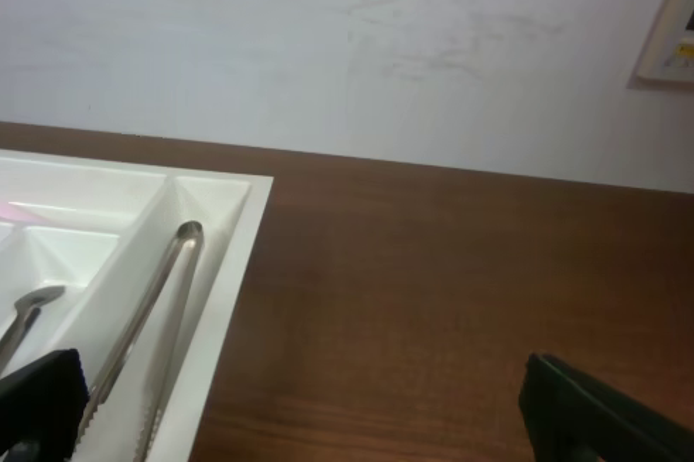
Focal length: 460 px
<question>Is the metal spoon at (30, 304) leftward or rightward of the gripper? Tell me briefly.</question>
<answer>I'd say left.</answer>
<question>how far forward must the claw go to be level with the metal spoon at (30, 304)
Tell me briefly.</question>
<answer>Still 20.4 centimetres.</answer>
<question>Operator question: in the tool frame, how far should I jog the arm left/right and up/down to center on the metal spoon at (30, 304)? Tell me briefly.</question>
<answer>Shift 20.0 centimetres left and 13.6 centimetres down.</answer>
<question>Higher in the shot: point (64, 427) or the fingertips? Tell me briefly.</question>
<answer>In the shot, the fingertips appear higher than point (64, 427).</answer>
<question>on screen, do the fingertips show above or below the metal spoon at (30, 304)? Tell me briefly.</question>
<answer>In the shot, the fingertips are below the metal spoon at (30, 304).</answer>
